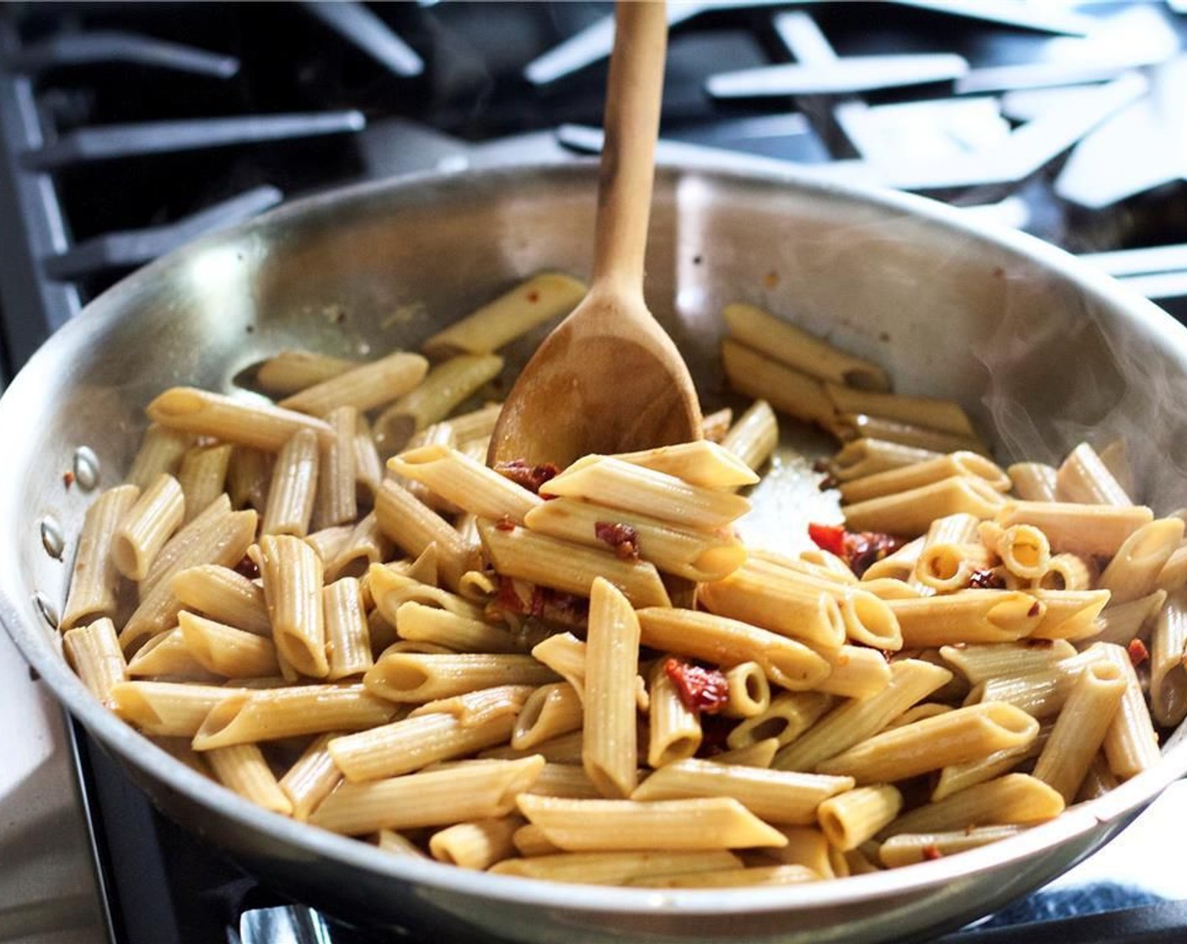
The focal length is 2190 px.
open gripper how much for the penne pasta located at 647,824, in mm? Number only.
9
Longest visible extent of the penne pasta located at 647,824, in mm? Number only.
51
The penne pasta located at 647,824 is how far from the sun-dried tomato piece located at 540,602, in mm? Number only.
68
